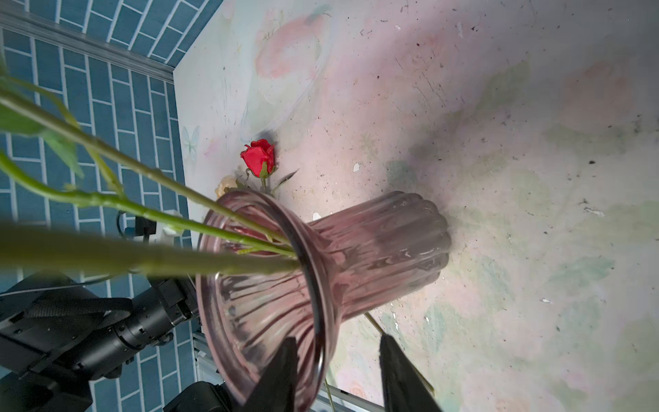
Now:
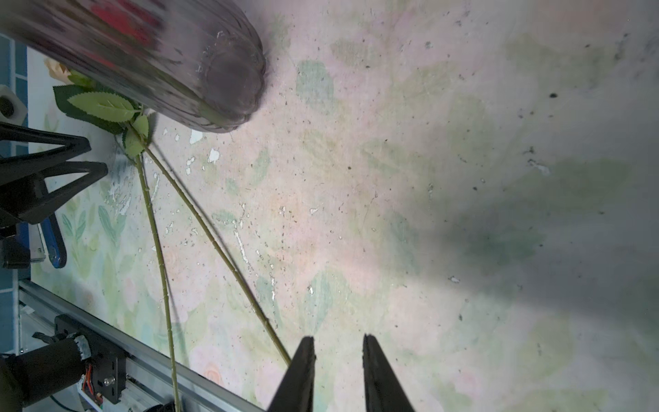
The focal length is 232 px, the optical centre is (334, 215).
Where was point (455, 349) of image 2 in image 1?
[559, 354]
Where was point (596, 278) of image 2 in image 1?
out of view
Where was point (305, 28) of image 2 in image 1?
[387, 140]
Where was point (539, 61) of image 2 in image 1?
[574, 141]
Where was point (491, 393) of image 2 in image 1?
[600, 387]
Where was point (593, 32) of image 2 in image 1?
[610, 116]
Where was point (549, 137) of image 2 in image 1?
[597, 191]
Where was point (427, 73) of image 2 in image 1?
[487, 158]
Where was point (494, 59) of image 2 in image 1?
[537, 143]
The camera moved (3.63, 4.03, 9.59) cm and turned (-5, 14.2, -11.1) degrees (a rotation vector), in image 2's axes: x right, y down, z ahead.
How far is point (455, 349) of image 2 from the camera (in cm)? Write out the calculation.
Match in image 1: (559, 354)
Lens distortion: small, but non-square pixels can throw off triangulation
Depth ~ 15.3 cm
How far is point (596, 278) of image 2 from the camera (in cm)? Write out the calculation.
Match in image 1: out of view, so can't triangulate
Depth ~ 12.4 cm
